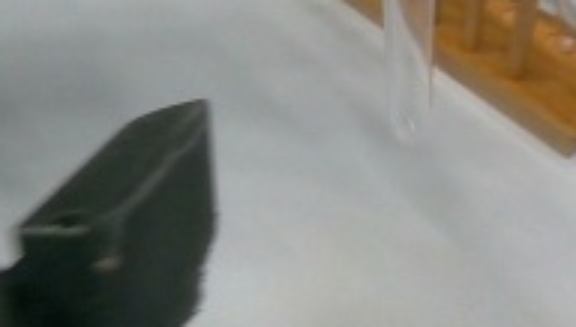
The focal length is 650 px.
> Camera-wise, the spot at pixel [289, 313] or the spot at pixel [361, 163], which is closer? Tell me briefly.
It's the spot at pixel [289, 313].
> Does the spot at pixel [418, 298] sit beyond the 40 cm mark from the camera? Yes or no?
no
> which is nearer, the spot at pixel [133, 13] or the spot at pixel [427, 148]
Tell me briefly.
The spot at pixel [427, 148], it seems.
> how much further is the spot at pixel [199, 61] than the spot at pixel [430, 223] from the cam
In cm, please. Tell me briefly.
Around 8 cm deeper.
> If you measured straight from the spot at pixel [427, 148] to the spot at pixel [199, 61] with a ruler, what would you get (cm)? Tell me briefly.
Estimated: 13 cm.
